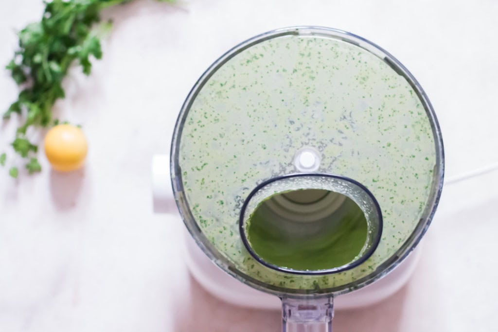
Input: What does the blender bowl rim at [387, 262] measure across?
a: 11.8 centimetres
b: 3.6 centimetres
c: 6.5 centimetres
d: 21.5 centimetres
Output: d: 21.5 centimetres
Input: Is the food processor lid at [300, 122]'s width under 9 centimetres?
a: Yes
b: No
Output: b: No
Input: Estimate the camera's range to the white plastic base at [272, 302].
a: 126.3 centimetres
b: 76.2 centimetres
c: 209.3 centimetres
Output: b: 76.2 centimetres
